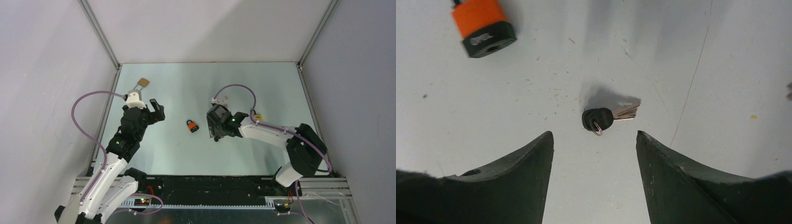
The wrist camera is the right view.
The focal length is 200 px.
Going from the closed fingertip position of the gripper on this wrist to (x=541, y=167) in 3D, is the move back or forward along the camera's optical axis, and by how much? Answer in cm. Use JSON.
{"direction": "back", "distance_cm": 3.7}

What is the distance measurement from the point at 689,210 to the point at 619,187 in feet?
0.573

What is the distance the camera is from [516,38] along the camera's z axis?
0.185 m

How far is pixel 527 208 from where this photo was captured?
0.093 m

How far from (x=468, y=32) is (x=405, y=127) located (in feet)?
0.507

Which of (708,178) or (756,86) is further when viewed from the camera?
(756,86)

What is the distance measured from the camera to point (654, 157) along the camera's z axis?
104mm

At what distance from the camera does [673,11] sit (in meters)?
0.174

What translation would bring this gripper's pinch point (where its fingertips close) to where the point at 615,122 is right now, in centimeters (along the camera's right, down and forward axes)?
(2.1, -0.7, 6.0)

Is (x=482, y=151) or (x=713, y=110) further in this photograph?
(x=482, y=151)

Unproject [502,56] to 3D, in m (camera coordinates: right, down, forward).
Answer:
(-0.093, -0.056, 0.198)

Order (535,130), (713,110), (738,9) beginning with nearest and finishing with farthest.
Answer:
(738,9), (713,110), (535,130)

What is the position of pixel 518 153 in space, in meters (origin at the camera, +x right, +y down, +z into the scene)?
(-0.039, 0.020, 0.100)

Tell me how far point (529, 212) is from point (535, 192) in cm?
1.0

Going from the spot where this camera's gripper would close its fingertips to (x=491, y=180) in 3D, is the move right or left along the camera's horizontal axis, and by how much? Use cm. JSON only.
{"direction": "left", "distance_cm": 3.2}

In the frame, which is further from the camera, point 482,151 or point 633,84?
point 482,151

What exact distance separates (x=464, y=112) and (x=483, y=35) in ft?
0.318

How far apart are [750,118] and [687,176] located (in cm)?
17.6

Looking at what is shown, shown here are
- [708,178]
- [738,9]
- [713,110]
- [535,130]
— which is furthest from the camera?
[535,130]

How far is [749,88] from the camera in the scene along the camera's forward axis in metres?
0.188

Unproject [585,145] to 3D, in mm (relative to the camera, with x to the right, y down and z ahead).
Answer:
(-11, 35, 220)

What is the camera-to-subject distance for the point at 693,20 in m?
0.175

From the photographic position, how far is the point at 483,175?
7.1 centimetres

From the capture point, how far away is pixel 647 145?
4.67 inches

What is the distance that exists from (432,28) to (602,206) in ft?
0.865

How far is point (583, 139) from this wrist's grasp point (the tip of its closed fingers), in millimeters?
71

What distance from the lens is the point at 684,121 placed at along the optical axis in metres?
0.202
